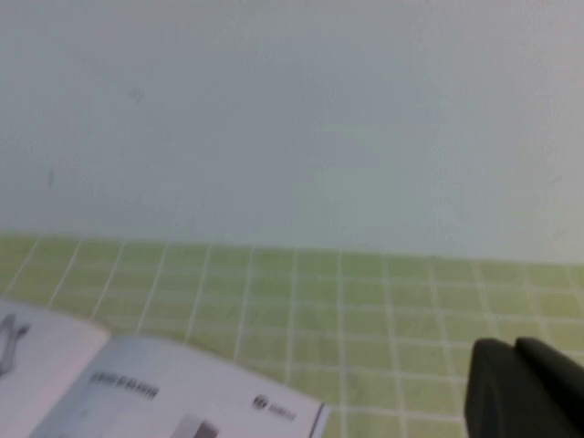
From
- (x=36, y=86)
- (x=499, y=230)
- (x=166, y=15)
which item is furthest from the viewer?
(x=499, y=230)

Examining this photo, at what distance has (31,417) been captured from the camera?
459mm

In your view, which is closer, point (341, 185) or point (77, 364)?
point (77, 364)

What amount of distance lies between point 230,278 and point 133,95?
8.33 inches

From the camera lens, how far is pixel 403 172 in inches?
21.68

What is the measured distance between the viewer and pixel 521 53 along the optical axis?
0.462 meters

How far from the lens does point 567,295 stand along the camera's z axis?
580mm

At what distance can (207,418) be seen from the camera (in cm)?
45.7

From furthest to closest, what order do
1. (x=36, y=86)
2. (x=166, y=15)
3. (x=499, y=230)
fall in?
(x=499, y=230), (x=36, y=86), (x=166, y=15)

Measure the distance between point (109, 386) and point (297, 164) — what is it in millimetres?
270

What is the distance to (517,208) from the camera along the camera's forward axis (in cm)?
56.9

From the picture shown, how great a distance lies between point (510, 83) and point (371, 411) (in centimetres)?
30.5

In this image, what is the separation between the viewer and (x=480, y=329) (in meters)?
0.542

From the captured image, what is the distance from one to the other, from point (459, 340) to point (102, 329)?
34.3cm

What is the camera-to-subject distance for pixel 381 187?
1.856ft

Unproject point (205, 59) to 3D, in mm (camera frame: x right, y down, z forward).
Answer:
(-74, -150, 487)

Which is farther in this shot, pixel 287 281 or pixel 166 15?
pixel 287 281

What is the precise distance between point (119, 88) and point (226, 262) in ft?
0.708

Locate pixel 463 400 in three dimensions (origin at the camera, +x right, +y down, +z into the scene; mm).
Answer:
(149, 145, 480)

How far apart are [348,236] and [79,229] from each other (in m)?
0.309

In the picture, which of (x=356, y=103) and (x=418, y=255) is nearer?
(x=356, y=103)

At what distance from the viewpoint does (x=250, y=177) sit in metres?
0.571

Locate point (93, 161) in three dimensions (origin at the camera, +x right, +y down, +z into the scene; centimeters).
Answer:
(-20.3, -7.3, 57.4)
